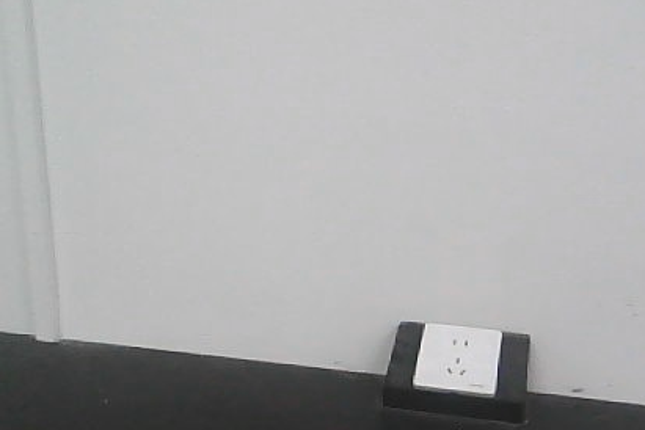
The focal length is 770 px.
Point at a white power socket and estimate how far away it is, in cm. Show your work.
Location: (457, 357)
Opposite edges: (417, 355), (498, 363)
Apparent size = sqrt((498 - 417)^2 + (363 - 355)^2) = 81 px
Real size ≈ 8.6 cm
Depth = focal length * real size / apparent size = 770 * 8.6 / 81 = 81.8 cm
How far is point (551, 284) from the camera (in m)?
0.83
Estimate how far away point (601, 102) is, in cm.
76.7
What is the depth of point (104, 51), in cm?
84.0
